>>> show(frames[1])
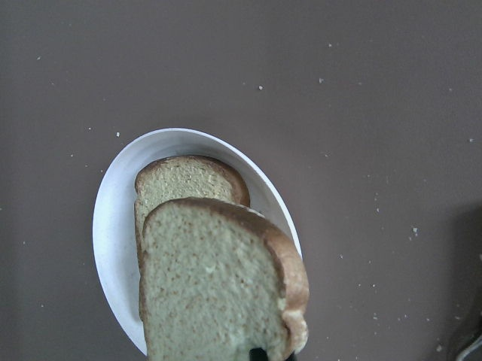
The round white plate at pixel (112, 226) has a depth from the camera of 13 inches.
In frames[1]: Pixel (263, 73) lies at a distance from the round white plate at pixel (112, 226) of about 8 inches.
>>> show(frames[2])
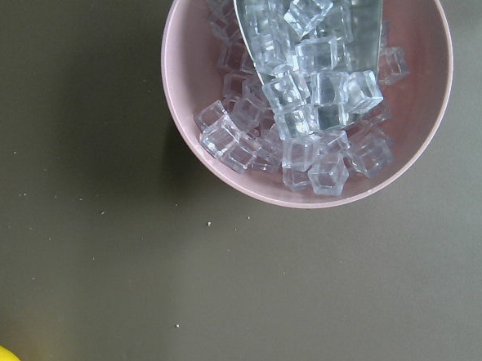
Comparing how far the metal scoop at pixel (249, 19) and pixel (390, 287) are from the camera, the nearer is the metal scoop at pixel (249, 19).
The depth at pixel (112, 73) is 14 inches.
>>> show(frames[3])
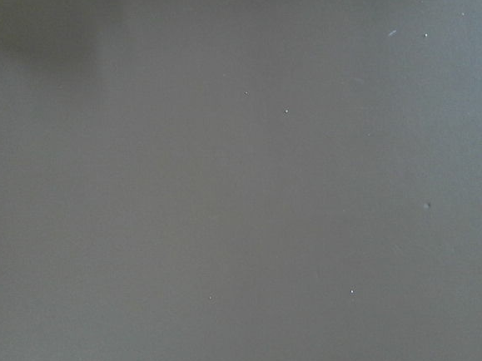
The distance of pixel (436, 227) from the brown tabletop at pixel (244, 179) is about 7 inches.
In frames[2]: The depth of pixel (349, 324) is 14 inches.
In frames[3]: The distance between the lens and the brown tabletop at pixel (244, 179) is 14 inches.
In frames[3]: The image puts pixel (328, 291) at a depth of 14 inches.
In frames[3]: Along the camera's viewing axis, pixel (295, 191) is 14 inches out.
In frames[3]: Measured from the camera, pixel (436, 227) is 14 inches away.
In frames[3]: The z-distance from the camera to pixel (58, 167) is 14 inches.
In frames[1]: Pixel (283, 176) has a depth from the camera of 10 inches.
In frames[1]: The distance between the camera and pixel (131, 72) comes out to 12 inches.
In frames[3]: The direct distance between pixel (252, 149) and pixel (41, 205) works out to 8 inches.
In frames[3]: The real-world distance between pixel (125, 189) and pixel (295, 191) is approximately 6 inches.
